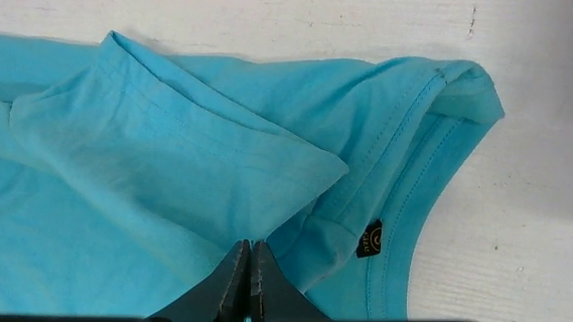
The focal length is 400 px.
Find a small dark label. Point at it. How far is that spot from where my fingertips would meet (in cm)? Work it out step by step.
Where the fingertips would meet: at (251, 252), depth ≈ 14.9 cm
Small dark label: at (370, 247), depth ≈ 20.9 cm
Ahead = object depth − fingertip depth = 20.9 − 14.9 = 6.0 cm
Right of the fingertips ≈ 6.0 cm
Down from the fingertips ≈ 0.4 cm
Total distance = √(ahead² + right² + down²) = √(6.0² + 6.0² + 0.4²) = 8.5 cm
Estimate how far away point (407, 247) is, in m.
0.211
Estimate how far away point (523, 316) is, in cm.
20.5
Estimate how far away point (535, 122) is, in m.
0.189
